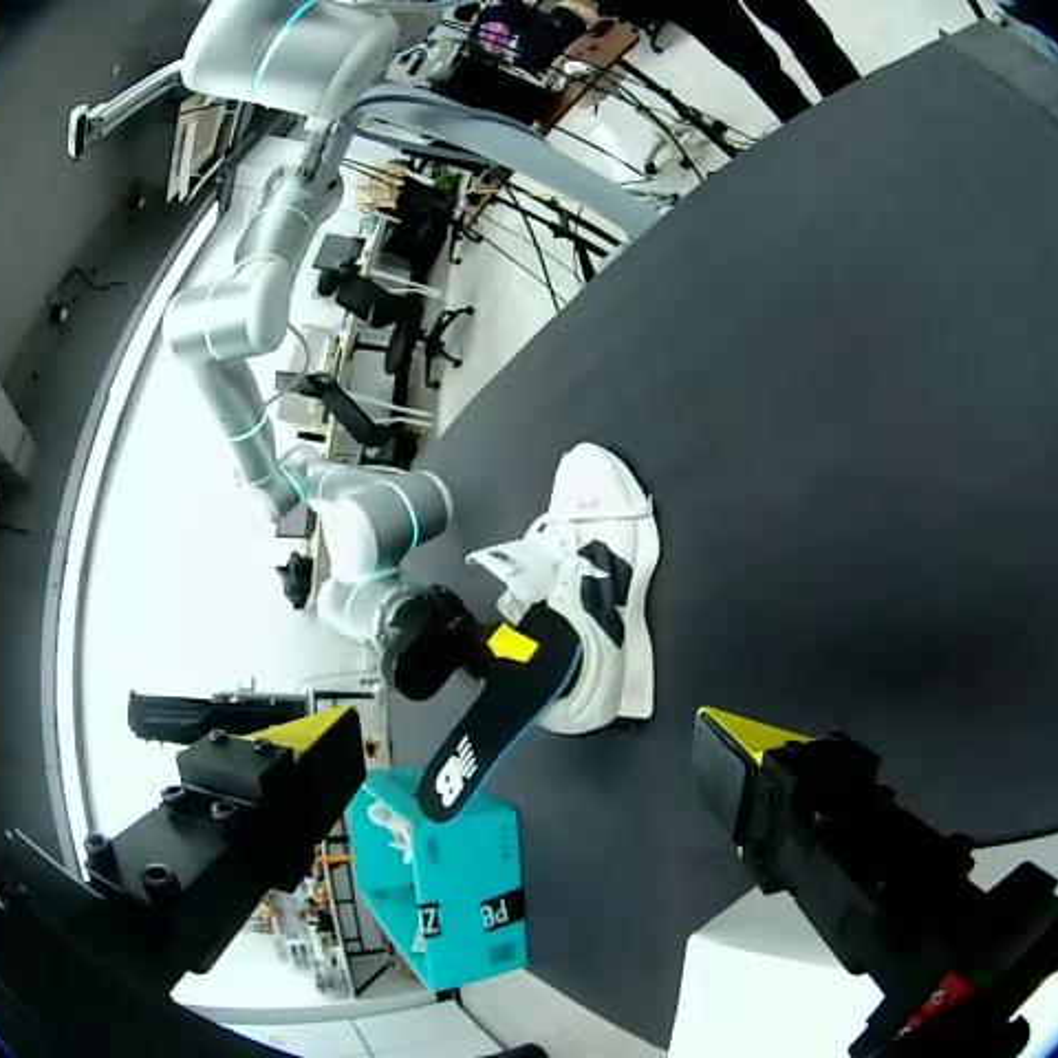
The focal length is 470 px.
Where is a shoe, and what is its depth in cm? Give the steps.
Position in the image: (585, 560)
Opposite edges: (549, 508), (641, 720)
Span in pixels = sqrt((641 - 549)^2 + (720 - 508)^2) = 231 px
True span ≈ 22.1 cm
Distance = focal length * true span / span in pixels = 470 * 22.1 / 231 = 45.0 cm
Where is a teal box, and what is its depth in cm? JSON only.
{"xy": [457, 898], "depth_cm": 47.4}
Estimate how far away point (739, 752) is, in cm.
7.4
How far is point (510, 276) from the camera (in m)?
2.604
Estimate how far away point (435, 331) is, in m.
3.153
